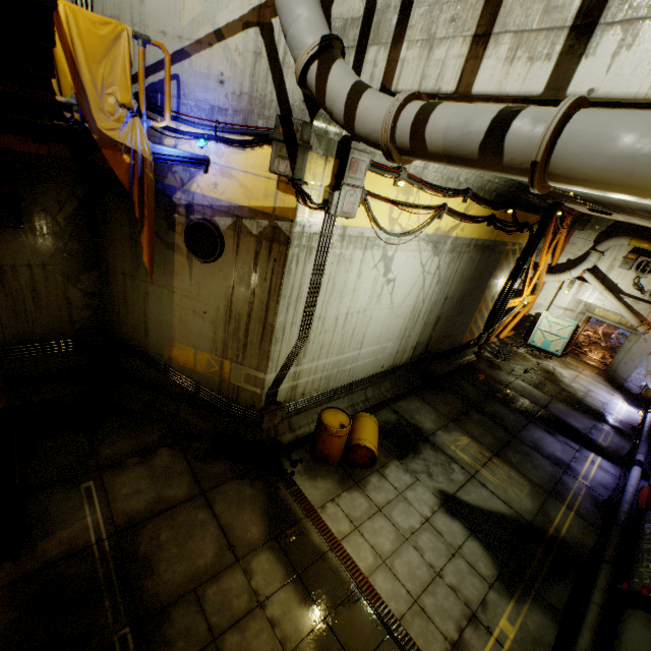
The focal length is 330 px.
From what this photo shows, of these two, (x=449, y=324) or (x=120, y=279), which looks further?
(x=449, y=324)

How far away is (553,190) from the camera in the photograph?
9.30 metres

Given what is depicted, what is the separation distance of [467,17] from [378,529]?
26.3ft

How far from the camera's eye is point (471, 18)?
3.09m

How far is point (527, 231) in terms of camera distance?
1270 centimetres

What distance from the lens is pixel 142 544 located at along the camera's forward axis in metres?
5.53

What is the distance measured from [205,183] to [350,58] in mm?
3080

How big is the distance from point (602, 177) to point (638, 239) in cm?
1801

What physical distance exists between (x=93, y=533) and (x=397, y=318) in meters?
8.16

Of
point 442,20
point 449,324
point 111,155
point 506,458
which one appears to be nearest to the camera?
point 442,20

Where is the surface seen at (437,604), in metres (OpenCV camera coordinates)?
(1.98, 4.92, 5.74)

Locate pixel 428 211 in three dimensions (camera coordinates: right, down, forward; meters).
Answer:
(2.55, -2.82, 8.03)

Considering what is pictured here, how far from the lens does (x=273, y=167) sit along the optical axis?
509cm

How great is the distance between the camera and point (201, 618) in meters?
4.86

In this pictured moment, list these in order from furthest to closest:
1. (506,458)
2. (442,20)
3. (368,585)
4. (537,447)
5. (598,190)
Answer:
1. (537,447)
2. (506,458)
3. (368,585)
4. (442,20)
5. (598,190)

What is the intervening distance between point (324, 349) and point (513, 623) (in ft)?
20.2

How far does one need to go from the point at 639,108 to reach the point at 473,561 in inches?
301

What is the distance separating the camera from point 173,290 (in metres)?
6.87

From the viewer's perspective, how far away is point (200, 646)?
4.59m

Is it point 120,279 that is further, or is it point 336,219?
point 120,279

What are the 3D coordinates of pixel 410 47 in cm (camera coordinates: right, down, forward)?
(93, -306, 358)

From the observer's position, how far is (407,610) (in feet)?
18.2
